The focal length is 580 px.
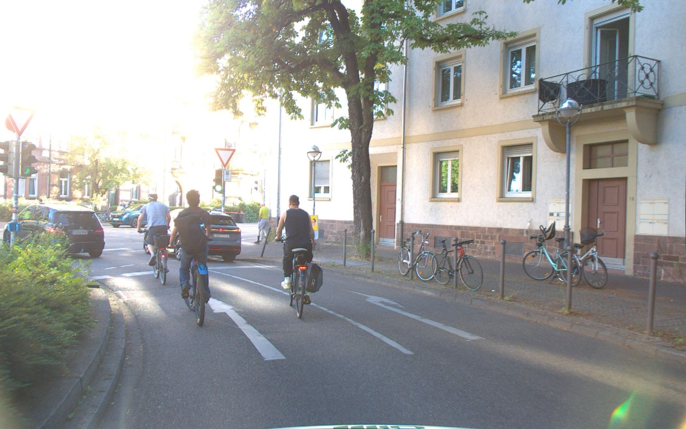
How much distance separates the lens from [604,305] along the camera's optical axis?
9.65 meters

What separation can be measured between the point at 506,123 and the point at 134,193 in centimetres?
4716

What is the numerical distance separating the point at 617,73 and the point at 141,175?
41.3m

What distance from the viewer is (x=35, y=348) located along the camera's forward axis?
386 centimetres

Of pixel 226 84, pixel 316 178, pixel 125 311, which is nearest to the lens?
pixel 125 311

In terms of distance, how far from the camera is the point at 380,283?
1350 centimetres

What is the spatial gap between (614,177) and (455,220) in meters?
5.77

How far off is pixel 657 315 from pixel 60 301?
722 cm

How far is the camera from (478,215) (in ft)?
61.2

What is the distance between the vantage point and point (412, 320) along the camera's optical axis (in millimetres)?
8503

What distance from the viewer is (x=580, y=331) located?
8.17 m

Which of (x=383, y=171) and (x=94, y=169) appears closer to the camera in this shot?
(x=383, y=171)

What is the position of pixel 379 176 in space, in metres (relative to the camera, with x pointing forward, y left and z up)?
(23.30, -1.25, 1.34)

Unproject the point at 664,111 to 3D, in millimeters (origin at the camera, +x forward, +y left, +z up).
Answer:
(13348, -7298, 2185)

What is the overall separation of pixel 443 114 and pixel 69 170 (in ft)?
130

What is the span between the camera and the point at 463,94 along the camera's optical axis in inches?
758

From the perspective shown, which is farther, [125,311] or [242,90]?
[242,90]

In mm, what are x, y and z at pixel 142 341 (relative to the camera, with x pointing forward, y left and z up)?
(6933, 2481, -1490)

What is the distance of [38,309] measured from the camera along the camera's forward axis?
4752mm

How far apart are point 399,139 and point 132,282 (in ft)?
39.1

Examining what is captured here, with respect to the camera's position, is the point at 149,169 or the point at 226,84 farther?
the point at 149,169

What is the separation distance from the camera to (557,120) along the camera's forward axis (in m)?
15.5

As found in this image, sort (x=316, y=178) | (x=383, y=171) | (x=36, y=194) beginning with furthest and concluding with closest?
(x=36, y=194), (x=316, y=178), (x=383, y=171)
